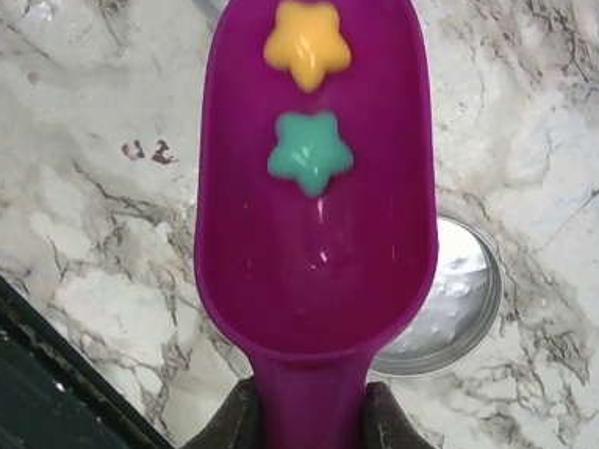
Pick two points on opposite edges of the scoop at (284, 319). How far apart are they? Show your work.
Actual size ≈ 4.4 cm
Endpoints: (213, 319), (410, 319)
Size in the image = 410 - 213 = 197 px
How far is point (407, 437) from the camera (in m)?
0.103
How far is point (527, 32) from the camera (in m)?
0.247
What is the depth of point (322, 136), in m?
0.161
